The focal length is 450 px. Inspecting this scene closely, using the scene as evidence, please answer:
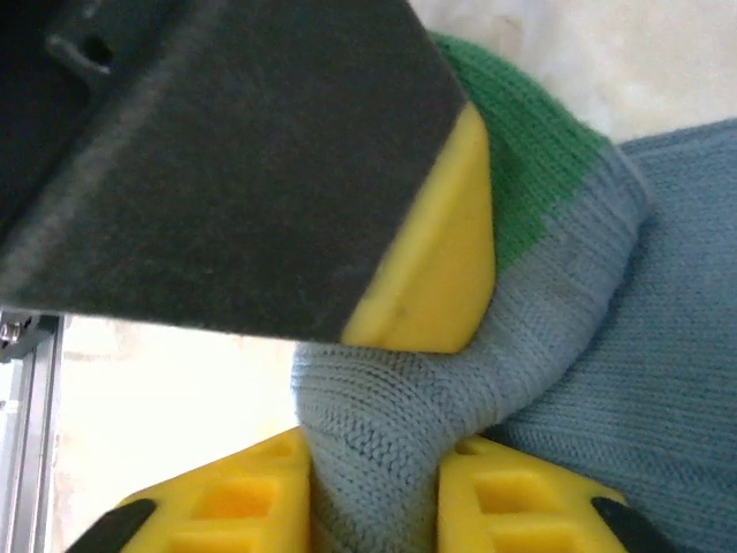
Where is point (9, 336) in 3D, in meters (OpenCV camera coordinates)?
(-0.224, 0.035, 0.280)

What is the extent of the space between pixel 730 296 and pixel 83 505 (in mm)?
245

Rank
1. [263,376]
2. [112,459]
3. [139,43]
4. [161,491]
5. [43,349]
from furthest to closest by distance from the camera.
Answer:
[43,349], [112,459], [263,376], [161,491], [139,43]

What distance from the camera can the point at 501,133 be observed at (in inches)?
2.79

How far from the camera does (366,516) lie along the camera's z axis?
68mm

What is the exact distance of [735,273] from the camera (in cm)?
8.0

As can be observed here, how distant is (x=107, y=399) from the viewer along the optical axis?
8.22 inches

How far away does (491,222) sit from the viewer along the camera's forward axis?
6.9 centimetres

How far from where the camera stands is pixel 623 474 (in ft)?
0.270

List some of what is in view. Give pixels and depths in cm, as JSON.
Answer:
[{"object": "sock roll", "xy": [380, 403], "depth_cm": 6.9}]

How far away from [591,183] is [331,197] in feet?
0.145

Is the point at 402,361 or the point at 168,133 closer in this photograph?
the point at 168,133

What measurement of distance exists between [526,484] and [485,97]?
62 mm

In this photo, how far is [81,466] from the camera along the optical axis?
8.23 inches

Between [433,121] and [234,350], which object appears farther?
[234,350]

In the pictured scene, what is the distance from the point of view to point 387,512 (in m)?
0.068

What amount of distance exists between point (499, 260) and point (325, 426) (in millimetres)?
39

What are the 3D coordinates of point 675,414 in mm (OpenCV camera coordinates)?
(55, 24, 80)
